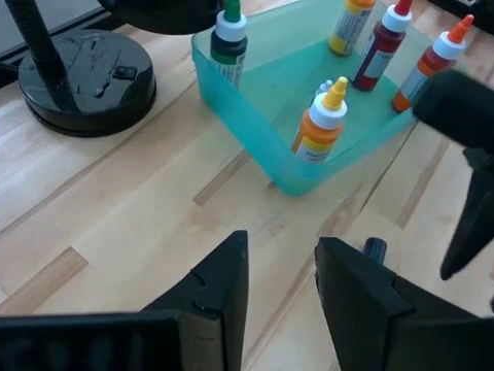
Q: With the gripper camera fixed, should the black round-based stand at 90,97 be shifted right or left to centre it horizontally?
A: right
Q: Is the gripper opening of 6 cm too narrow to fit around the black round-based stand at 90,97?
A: yes
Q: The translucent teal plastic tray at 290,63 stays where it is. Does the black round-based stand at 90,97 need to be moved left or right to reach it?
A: right
